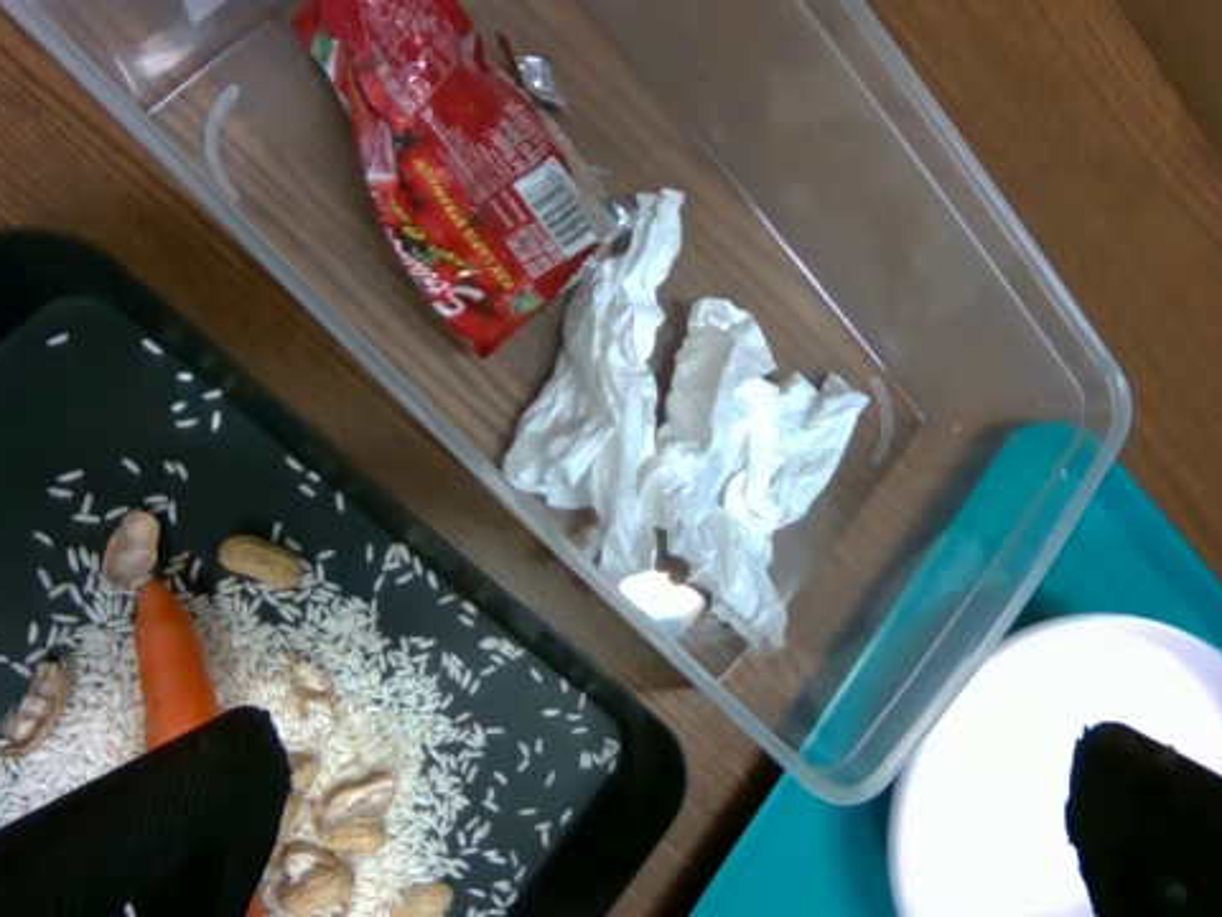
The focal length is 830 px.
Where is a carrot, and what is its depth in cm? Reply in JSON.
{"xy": [182, 704], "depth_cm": 24.3}
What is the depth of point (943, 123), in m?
0.267
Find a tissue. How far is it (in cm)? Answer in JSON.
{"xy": [584, 444], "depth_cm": 29.7}
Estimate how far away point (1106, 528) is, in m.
0.422
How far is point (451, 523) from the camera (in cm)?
30.0
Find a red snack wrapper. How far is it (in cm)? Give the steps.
Location: (477, 194)
Edge pixels: (372, 190), (534, 109)
Apparent size = sqrt((534 - 372)^2 + (190 - 109)^2) = 181 px
Physical size ≈ 6.1 cm
Distance = focal length * physical size / apparent size = 830 * 6.1 / 181 = 28.0 cm
